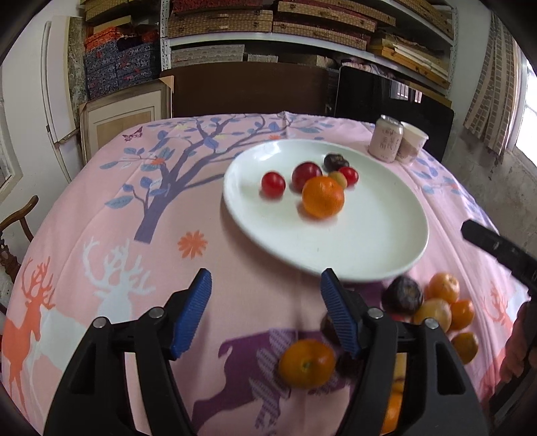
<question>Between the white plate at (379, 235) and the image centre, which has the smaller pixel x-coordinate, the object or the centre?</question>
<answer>the centre</answer>
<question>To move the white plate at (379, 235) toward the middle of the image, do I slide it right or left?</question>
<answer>left</answer>
